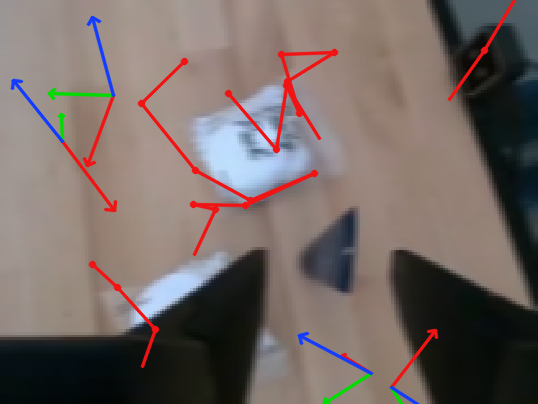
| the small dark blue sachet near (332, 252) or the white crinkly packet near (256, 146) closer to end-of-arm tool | the small dark blue sachet |
